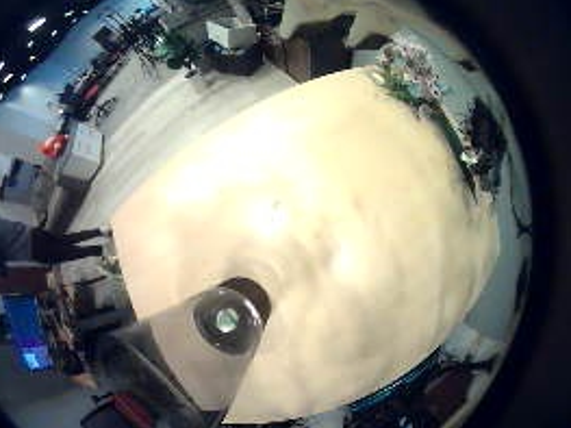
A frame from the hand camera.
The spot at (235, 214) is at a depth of 12 inches.
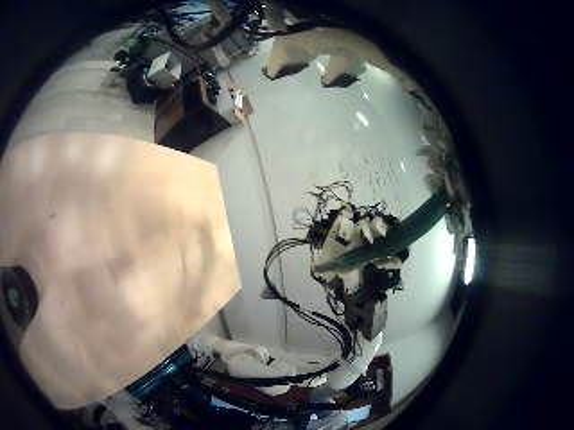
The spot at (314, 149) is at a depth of 31 inches.
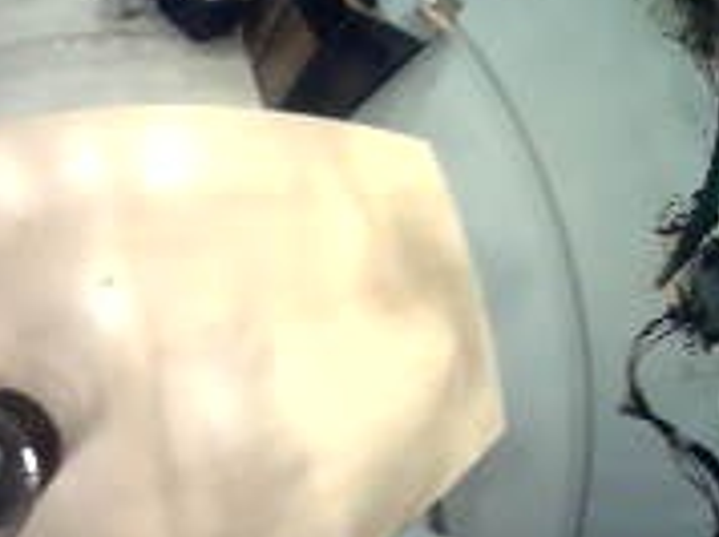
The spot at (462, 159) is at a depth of 46 inches.
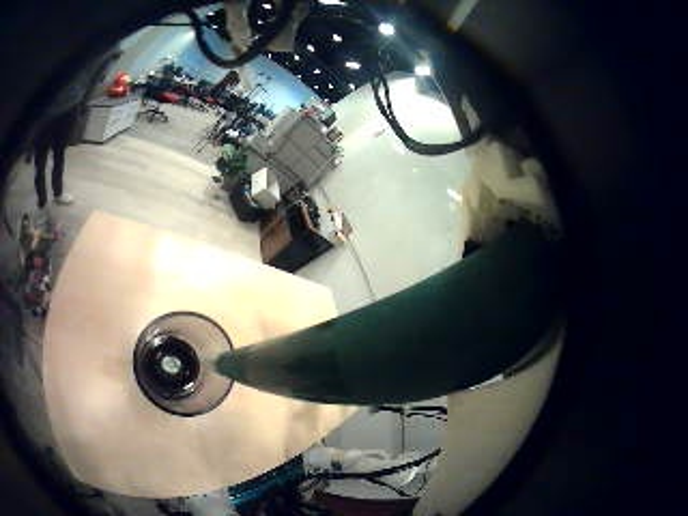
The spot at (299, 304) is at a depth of 29 inches.
